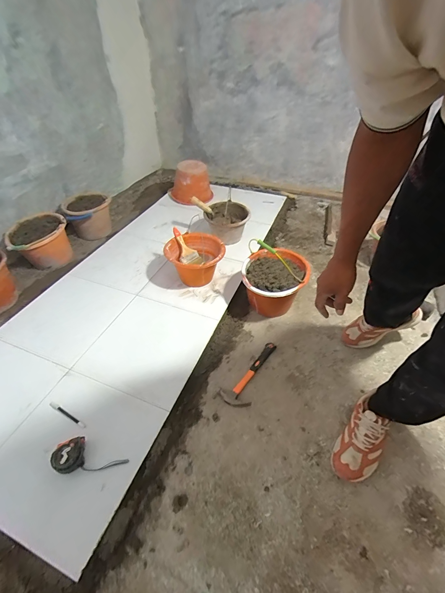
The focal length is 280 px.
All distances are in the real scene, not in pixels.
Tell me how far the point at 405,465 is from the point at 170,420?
26.91 inches

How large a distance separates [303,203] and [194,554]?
6.381 ft

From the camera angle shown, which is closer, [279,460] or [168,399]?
[279,460]

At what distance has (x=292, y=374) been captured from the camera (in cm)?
99.5

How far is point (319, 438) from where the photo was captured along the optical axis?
0.842 m

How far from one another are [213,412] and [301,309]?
1.952 feet

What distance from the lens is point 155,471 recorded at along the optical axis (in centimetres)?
78.4

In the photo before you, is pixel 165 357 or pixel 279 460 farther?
pixel 165 357

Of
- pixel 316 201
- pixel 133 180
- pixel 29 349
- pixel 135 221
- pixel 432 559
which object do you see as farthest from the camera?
pixel 133 180

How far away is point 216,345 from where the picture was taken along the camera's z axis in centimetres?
108.5

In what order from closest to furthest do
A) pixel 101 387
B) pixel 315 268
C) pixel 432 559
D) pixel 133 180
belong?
1. pixel 432 559
2. pixel 101 387
3. pixel 315 268
4. pixel 133 180

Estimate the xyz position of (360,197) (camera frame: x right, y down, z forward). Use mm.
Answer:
(230, -165, 466)

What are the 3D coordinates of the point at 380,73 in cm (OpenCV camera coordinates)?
(12.9, -18.2, 22.8)

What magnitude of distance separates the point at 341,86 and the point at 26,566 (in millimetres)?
2465

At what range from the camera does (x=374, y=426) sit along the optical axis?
0.752m

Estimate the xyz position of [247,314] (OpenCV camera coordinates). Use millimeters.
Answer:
(109, 78, 1223)

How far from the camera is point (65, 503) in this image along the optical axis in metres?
0.701

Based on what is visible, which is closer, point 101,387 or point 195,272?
point 101,387

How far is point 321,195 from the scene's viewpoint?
2.042m

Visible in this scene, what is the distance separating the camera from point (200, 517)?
71.7cm

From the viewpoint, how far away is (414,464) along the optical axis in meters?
0.790

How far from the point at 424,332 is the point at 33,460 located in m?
1.408

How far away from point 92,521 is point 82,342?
64.6 centimetres
